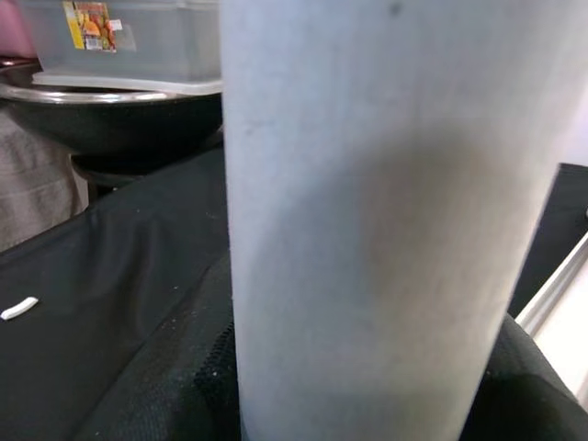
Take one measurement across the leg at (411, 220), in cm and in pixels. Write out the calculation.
Physical size: about 4.8 cm
Edges: (229, 220), (538, 220)
Apparent size = 538 - 229 = 309 px
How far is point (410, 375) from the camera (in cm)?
5.7
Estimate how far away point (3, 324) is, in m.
0.22
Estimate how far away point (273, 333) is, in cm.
5.5
